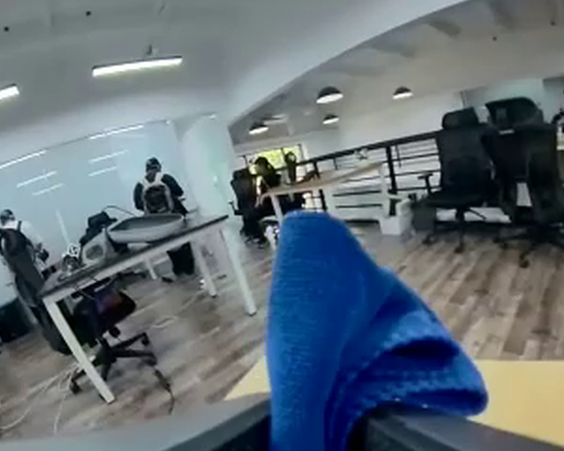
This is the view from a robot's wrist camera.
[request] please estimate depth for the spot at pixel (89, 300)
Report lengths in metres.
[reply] 1.565 m from the camera.
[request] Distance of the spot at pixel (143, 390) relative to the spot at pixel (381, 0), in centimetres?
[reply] Best guess: 396.3 cm.
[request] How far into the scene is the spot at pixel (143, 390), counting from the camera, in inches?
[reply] That's 58.9 in.
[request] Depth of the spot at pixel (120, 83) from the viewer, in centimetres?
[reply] Its depth is about 426.4 cm.
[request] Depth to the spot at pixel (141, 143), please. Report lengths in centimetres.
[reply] The depth is 463.5 cm.
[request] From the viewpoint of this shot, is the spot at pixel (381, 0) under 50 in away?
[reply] Nope
